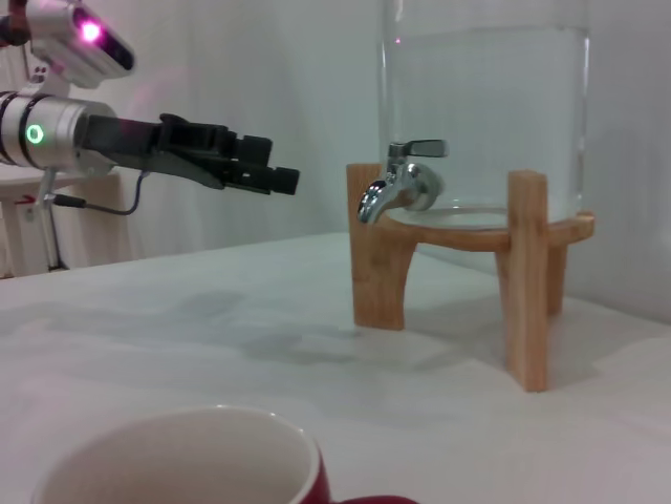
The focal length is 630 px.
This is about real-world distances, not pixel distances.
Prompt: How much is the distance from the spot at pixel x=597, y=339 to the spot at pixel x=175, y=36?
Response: roughly 45.7 inches

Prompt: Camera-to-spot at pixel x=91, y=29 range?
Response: roughly 19.1 inches

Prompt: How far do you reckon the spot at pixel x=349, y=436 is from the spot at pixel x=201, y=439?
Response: roughly 7.1 inches

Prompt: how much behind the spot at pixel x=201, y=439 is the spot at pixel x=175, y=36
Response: roughly 45.6 inches

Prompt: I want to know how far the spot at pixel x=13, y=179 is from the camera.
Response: roughly 78.7 inches

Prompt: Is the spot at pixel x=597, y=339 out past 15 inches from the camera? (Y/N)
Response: Y

